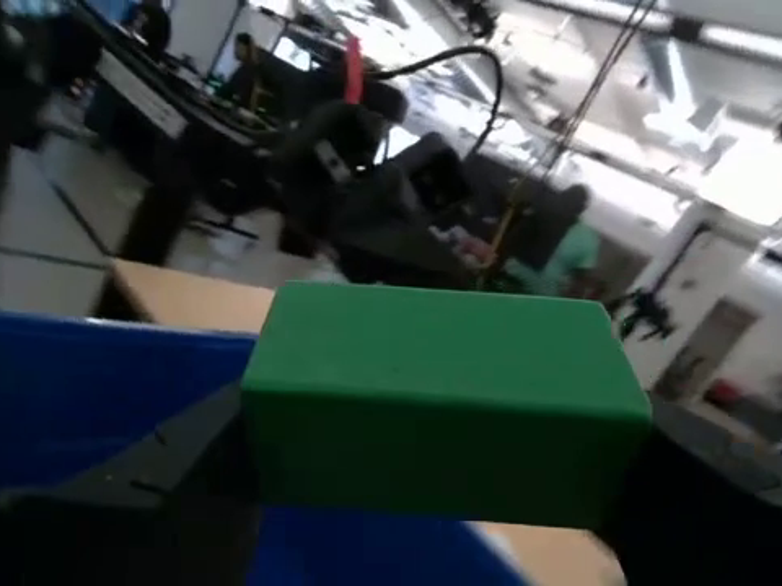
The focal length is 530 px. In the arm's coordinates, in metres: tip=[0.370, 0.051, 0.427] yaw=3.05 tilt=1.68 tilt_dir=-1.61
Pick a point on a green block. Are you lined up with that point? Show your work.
Green block: at (445, 401)
Where the gripper would land if lowered straight down: (418, 384)
Offset right in the picture ≈ -0.003 m
Offset up in the picture ≈ -0.027 m
Picture right, in the arm's axes = (cos(yaw), sin(yaw)) = (cos(3.05), sin(3.05)) = (-0.996, 0.091)
Picture up, in the arm's axes = (-sin(yaw), cos(yaw)) = (-0.091, -0.996)
Move = offset right · picture right + offset up · picture up = -0.003 · (-0.996, 0.091) + (-0.027) · (-0.091, -0.996) = (0.005, 0.027) m
Goal = tip + move = (0.370, 0.051) + (0.005, 0.027) = (0.375, 0.078) m
Distance to move = √(0.005² + 0.027²) = 0.027 m
Lined up (within 0.02 m)? 0.027 ≥ 0.02, so no
